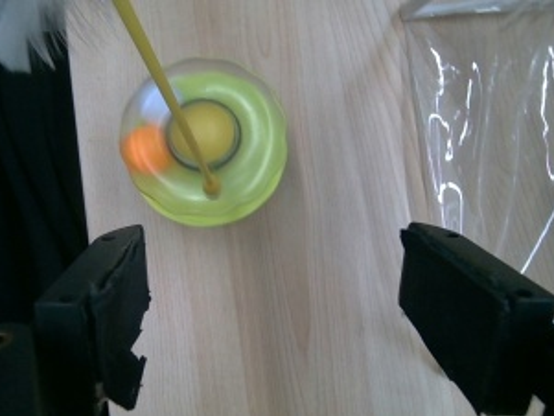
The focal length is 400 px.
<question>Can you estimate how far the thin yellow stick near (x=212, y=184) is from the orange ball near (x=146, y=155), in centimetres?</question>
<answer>around 3.6 centimetres</answer>
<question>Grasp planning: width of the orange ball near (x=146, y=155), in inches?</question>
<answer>around 0.8 inches</answer>
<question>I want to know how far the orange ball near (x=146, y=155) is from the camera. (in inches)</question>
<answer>around 7.7 inches</answer>
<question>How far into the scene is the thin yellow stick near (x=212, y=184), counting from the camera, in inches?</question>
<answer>around 7.6 inches</answer>
